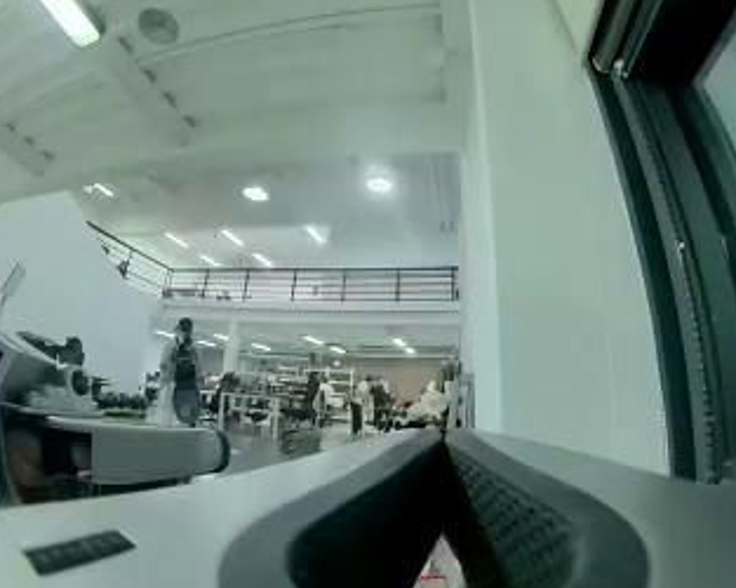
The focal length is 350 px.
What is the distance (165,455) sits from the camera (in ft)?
0.61

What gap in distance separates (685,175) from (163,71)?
2494 mm

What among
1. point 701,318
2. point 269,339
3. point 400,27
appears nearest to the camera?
point 701,318

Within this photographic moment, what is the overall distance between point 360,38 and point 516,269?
1.61 m

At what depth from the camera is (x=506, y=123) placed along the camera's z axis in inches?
22.95

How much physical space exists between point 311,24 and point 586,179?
5.274 feet

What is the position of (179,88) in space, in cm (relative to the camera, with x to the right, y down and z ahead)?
(-120.9, -120.9, 193.6)

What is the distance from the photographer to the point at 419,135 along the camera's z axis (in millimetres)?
1920

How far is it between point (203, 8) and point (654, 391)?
2189 mm

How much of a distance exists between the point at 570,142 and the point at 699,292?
13.80 inches

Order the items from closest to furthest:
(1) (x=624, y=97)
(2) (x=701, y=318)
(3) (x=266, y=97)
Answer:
1. (2) (x=701, y=318)
2. (1) (x=624, y=97)
3. (3) (x=266, y=97)

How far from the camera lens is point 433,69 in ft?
5.42

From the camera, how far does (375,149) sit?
6.525ft

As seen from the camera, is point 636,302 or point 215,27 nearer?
point 636,302

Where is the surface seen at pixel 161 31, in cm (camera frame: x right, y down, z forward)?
(-90.1, -101.7, 118.3)

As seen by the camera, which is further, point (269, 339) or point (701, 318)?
point (269, 339)

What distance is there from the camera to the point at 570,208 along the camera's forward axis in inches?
20.02

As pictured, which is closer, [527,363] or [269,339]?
[527,363]

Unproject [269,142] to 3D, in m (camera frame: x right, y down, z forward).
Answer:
(-0.638, -0.918, 2.110)

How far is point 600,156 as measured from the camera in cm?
51.5

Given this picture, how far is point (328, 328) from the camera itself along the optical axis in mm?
4198

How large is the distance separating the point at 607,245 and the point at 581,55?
1.374 feet

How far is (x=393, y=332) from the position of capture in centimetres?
395.8
